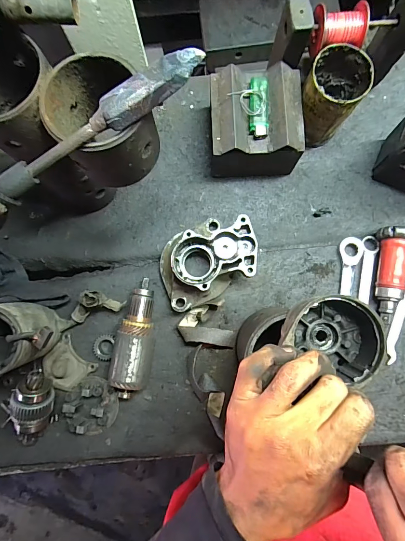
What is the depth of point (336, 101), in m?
0.40
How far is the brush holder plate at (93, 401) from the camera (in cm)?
44.5
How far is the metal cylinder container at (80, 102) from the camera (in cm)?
29.0
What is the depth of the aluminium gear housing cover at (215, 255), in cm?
44.4
